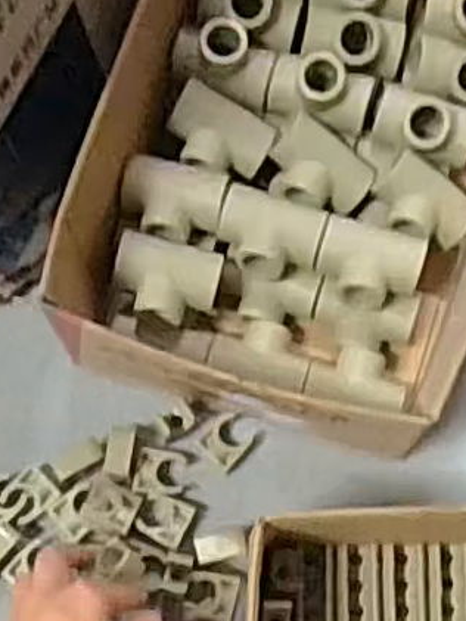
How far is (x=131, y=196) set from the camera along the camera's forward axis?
0.568m

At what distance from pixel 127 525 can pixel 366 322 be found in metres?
0.187

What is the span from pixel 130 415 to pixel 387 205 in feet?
0.677

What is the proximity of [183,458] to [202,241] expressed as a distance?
0.434 feet

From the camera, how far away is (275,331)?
57.4 centimetres

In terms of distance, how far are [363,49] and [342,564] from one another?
300mm

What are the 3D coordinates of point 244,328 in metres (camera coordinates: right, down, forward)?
(0.007, 0.012, 0.577)

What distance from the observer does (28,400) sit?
59.8cm

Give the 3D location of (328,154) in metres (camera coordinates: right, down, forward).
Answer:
(0.058, -0.091, 0.585)

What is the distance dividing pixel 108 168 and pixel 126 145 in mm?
25

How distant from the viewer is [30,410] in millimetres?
597

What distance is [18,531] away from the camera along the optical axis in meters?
0.557

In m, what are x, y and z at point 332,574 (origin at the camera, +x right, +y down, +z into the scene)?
(0.058, 0.153, 0.518)

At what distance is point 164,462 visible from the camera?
0.564m

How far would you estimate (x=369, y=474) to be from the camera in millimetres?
572

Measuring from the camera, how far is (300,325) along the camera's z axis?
0.595m

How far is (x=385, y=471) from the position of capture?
57.1 centimetres

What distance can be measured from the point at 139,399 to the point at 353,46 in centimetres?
24.8
